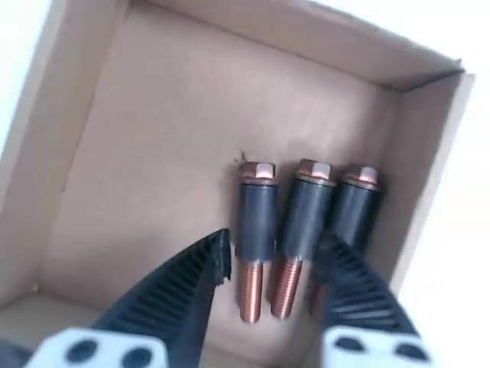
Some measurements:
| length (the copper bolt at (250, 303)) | 0.029 m. |
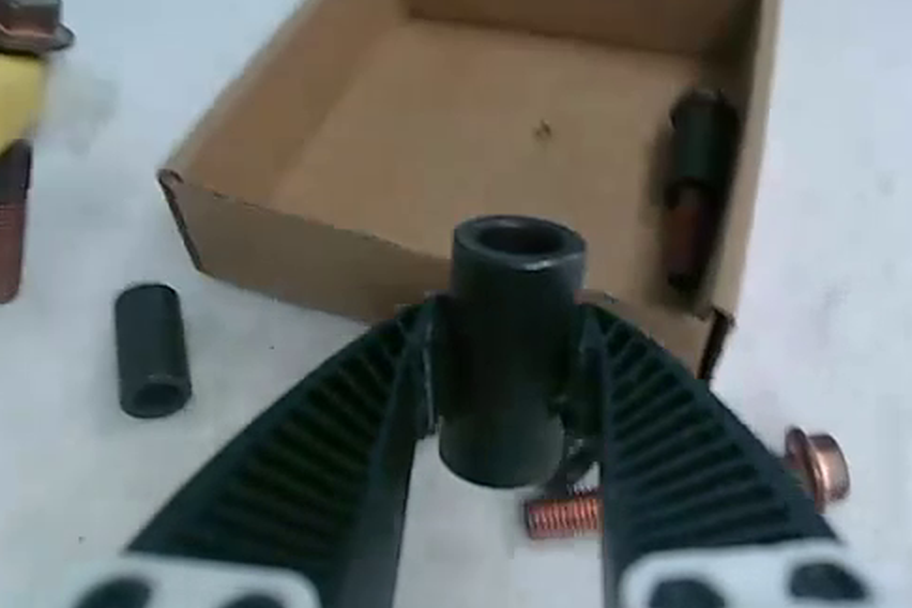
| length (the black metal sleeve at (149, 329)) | 0.036 m. |
